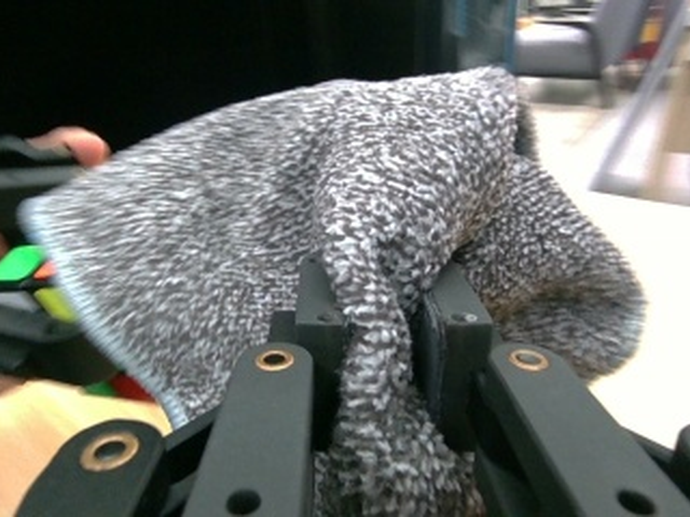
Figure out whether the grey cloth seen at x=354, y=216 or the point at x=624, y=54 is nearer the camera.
Going with the grey cloth seen at x=354, y=216.

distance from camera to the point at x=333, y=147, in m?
It's about 0.101 meters away.

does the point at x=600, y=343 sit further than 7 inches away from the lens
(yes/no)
no

